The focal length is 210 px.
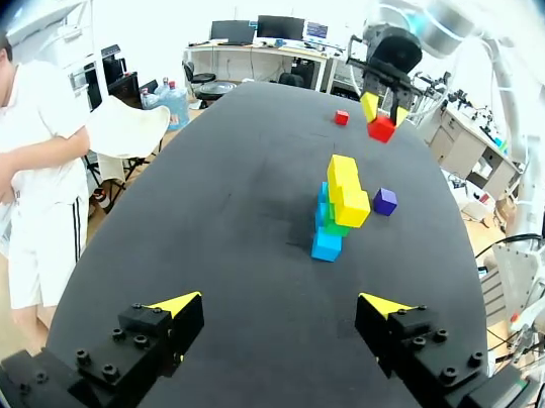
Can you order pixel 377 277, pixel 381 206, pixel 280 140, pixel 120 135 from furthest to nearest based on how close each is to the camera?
pixel 120 135 → pixel 280 140 → pixel 381 206 → pixel 377 277

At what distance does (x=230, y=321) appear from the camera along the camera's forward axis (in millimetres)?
202

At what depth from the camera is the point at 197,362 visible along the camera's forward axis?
0.166 m

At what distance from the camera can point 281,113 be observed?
0.542 m

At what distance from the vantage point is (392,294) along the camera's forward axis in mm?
234

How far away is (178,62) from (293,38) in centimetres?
148.3

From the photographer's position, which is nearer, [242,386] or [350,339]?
[242,386]

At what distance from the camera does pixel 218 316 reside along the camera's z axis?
205mm

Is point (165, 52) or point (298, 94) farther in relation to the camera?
point (165, 52)

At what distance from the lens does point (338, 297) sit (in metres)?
0.231

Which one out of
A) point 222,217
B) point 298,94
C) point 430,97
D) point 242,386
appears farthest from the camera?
point 430,97

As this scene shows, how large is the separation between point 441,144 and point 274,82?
7.815 feet

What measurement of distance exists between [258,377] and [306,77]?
2.642 m

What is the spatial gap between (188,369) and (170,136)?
193.4cm

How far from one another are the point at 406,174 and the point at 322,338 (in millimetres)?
413

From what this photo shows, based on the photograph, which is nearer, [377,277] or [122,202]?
[377,277]

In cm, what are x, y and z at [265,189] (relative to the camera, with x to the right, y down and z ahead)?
(-1.1, -2.3, 34.0)

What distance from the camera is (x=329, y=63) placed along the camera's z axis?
212.9cm

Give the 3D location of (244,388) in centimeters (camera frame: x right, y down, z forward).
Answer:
(-3.1, 18.4, 15.3)

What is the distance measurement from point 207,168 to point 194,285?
0.695 feet

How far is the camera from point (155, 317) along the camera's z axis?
6.2 centimetres

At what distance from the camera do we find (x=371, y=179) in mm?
392

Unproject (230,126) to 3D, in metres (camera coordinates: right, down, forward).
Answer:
(-0.099, -0.181, 0.469)
